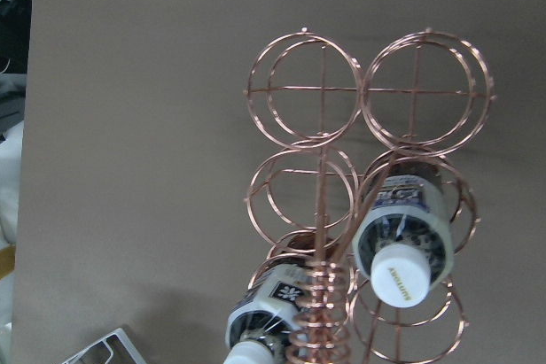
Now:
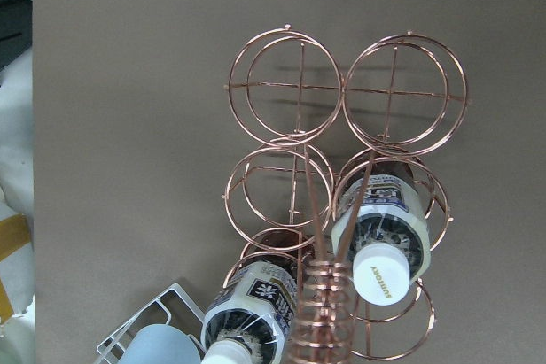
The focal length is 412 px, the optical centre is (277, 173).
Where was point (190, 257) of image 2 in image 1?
[128, 311]
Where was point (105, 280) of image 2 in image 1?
[64, 318]
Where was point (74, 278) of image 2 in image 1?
[42, 313]
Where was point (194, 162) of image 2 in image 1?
[135, 240]
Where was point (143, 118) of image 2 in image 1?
[98, 201]
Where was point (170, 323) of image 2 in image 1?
[111, 359]
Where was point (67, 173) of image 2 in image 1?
[40, 234]
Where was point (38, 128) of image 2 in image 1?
[20, 197]
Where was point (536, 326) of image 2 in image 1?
out of view
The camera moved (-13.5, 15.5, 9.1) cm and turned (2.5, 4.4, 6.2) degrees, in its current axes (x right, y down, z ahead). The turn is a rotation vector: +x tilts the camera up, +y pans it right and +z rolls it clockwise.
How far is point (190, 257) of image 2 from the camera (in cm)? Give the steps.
Same point in image 1: (128, 311)
Lens distortion: small
Corrected for the turn = (128, 311) rotated by (-2.5, -4.4, -6.2) degrees = (106, 354)
Parallax in y = 354 - 257 = 97 px
Pixels from centre = 354 - 173 = 181 px
Depth = (focal length * move down - pixels from centre * move ahead) / parallax = (412 * 15.5 - 181 * 9.1) / 97 = (6386 - 1647.1) / 97 = 4738.9 / 97 = 48.9 cm
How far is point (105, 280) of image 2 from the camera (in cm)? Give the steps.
Same point in image 1: (64, 318)
Lens distortion: small
Corrected for the turn = (64, 318) rotated by (-2.5, -4.4, -6.2) degrees = (37, 371)
Parallax in y = 371 - 280 = 91 px
Pixels from centre = 371 - 173 = 198 px
Depth = (focal length * move down - pixels from centre * move ahead) / parallax = (412 * 15.5 - 198 * 9.1) / 91 = (6386 - 1801.8) / 91 = 4584.2 / 91 = 50.4 cm
